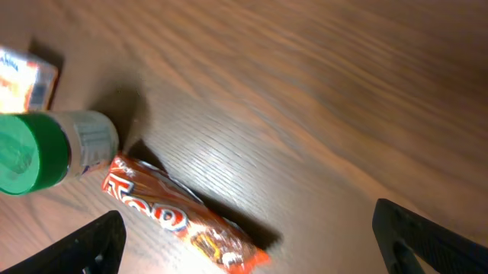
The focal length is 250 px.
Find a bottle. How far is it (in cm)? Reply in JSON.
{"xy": [59, 144], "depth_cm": 19.8}
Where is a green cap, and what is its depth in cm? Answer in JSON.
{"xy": [34, 147], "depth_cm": 18.4}
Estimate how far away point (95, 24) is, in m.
0.26
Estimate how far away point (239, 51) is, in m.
0.22
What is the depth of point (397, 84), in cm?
18.8
